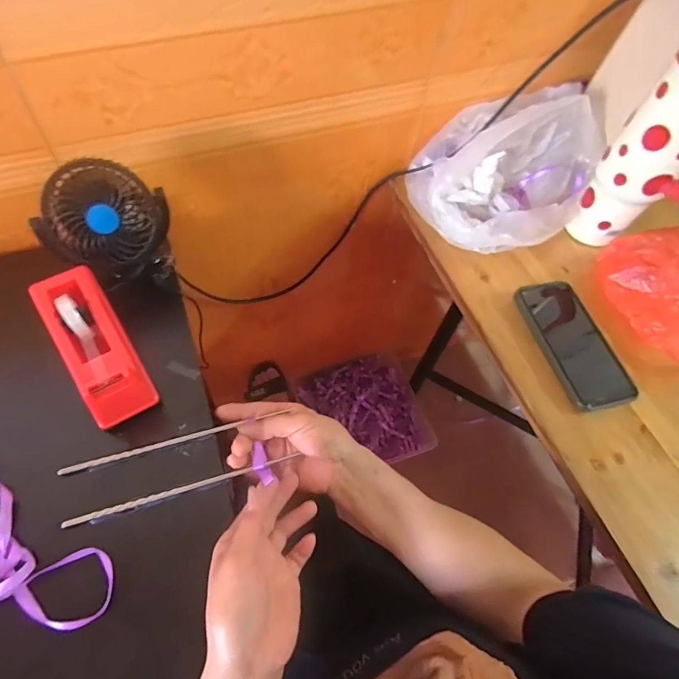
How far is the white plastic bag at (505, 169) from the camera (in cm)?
56.3
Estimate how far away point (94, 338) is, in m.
0.384
